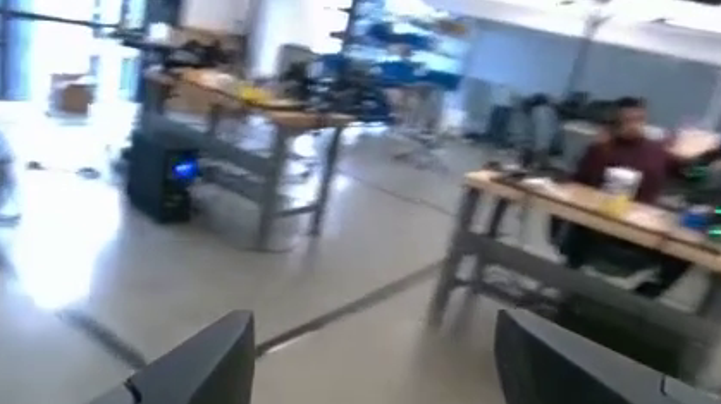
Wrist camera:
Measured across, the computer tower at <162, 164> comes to 0.47m.
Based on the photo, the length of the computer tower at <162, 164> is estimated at 0.66m.
